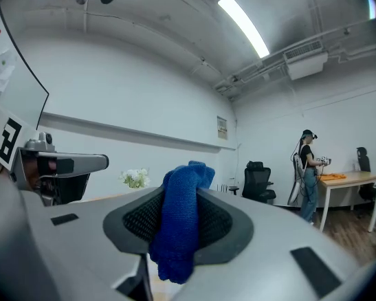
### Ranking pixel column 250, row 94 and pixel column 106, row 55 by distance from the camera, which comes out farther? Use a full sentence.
Of the pair pixel column 250, row 94 and pixel column 106, row 55, the one farther out is pixel column 250, row 94.

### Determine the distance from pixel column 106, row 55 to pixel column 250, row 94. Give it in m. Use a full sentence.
A string stretched from pixel column 106, row 55 to pixel column 250, row 94 would measure 3.45 m.

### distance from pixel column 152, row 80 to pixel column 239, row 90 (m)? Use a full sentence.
Between pixel column 152, row 80 and pixel column 239, row 90, the distance is 2.36 m.

